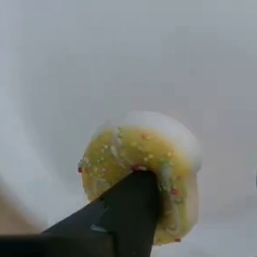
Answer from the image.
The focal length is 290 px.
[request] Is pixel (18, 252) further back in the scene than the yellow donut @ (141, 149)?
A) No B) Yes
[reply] A
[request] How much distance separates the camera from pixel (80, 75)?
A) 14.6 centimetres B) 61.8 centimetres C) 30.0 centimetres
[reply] A
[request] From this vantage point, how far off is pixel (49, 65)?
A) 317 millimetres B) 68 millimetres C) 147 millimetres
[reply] C
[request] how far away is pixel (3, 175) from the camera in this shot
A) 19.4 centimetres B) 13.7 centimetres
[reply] B
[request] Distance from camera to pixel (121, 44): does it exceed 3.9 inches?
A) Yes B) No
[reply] A
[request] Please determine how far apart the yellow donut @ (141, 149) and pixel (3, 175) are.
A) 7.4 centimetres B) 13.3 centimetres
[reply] A
